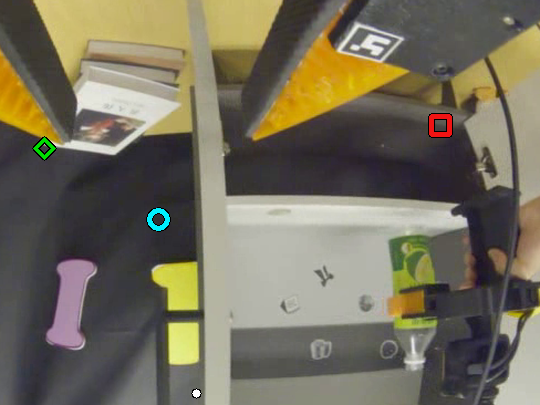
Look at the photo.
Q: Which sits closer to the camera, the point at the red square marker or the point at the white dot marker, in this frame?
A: The point at the red square marker
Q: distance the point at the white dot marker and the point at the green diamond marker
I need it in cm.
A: 96.5 cm
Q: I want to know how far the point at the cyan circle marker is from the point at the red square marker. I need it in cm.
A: 75.2 cm
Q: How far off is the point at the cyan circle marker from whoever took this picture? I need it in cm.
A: 93.6 cm
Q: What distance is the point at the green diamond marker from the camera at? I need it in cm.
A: 95.5 cm
